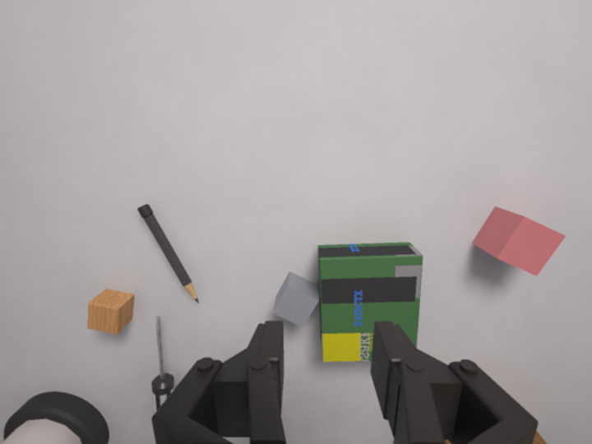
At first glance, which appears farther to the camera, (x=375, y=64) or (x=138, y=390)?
(x=138, y=390)

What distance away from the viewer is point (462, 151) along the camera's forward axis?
22.5 centimetres

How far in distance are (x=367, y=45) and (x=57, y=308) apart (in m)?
0.33

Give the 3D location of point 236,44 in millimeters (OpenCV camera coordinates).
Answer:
(-41, -123, 210)

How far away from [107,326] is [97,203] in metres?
0.10

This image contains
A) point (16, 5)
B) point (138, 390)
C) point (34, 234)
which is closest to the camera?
point (16, 5)

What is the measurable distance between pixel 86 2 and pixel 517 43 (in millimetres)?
293

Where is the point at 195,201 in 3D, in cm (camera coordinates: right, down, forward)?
(-8.0, -1.6, 24.0)

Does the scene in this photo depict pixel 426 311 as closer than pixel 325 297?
No

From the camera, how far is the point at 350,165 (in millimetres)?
230

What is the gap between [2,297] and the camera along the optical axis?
26.7cm

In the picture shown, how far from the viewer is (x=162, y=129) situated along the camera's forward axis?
0.743ft

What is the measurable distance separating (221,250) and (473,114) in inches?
8.49

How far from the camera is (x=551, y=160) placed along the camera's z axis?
0.23 meters

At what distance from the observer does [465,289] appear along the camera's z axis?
25.3cm

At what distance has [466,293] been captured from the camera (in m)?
0.25

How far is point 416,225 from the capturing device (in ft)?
0.79
